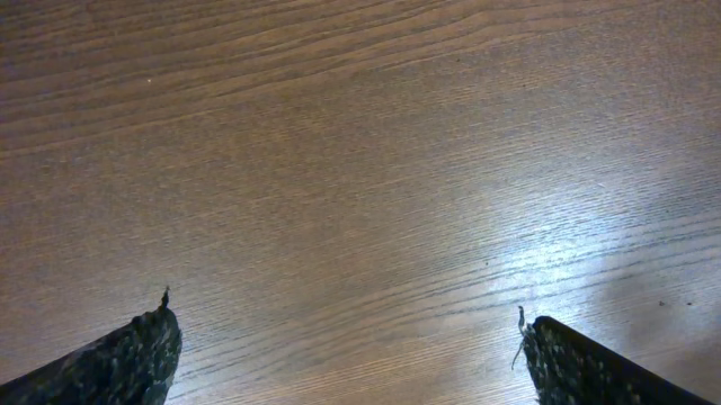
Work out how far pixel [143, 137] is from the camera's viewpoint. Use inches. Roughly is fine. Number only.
8
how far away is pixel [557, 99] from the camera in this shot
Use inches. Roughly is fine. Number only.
8
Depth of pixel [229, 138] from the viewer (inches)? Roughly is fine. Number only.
8
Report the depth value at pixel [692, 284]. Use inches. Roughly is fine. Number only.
10
